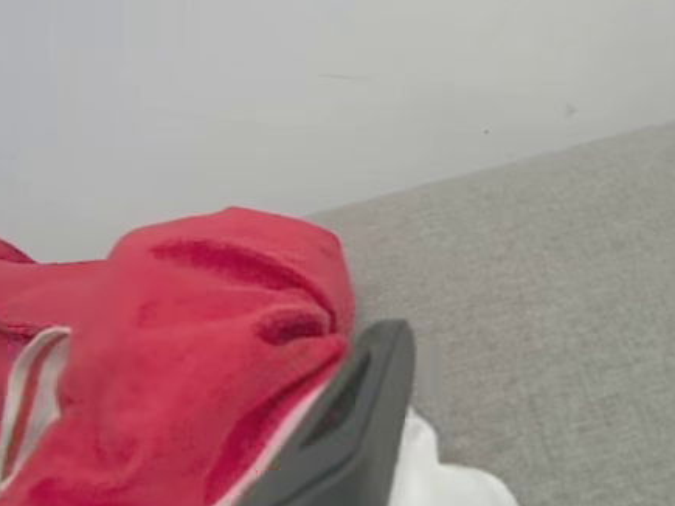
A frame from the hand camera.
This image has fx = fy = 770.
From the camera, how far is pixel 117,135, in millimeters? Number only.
573
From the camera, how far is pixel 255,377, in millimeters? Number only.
201
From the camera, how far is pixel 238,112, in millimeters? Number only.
559
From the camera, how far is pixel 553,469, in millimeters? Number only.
211
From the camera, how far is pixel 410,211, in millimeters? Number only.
366
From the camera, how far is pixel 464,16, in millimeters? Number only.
514
